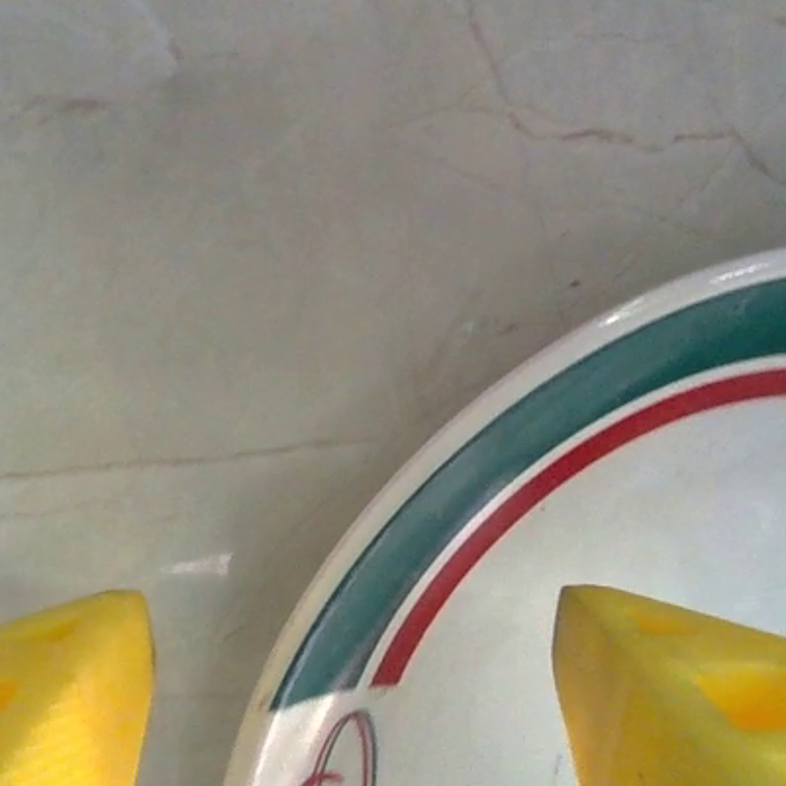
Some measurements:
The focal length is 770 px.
The plate at x=751, y=447 is positioned to the gripper's right.
Ignoring sideways offset, the plate at x=751, y=447 is ahead of the fingertips along the gripper's axis by 3.1cm.
